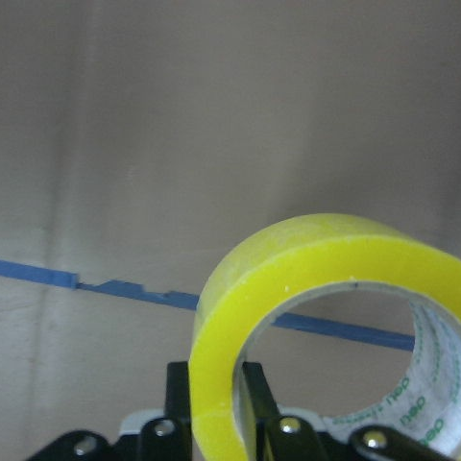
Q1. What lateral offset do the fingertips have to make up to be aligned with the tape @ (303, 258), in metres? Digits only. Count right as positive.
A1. 0.025

